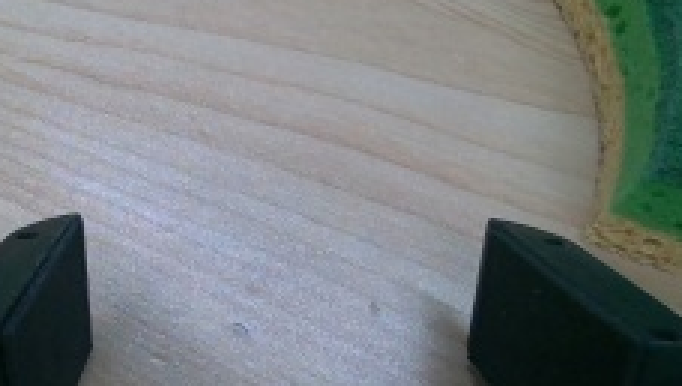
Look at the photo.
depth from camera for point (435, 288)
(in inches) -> 4.6 in
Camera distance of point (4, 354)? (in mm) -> 59 mm
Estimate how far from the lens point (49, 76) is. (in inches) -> 5.1 in
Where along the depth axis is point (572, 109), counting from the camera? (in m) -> 0.145 m
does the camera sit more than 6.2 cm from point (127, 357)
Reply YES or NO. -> YES
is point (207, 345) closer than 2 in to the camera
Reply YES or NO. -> NO
